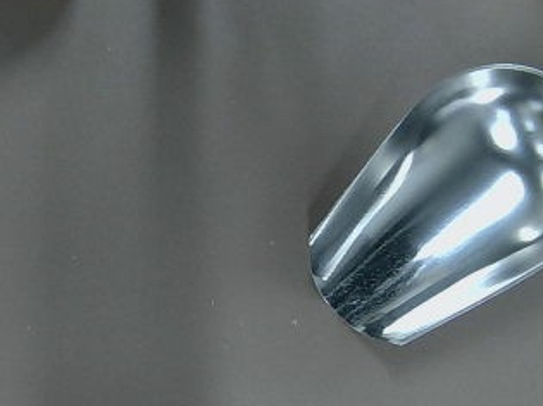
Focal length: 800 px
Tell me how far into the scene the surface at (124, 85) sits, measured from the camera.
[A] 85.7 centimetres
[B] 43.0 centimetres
[B] 43.0 centimetres
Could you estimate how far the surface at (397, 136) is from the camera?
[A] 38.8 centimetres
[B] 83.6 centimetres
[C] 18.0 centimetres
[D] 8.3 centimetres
[A] 38.8 centimetres
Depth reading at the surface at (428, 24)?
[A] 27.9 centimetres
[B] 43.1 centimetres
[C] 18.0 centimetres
[B] 43.1 centimetres
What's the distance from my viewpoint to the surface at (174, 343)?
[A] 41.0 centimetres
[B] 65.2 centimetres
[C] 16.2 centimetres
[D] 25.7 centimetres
[A] 41.0 centimetres
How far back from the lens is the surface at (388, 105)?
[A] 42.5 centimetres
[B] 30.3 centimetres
[A] 42.5 centimetres
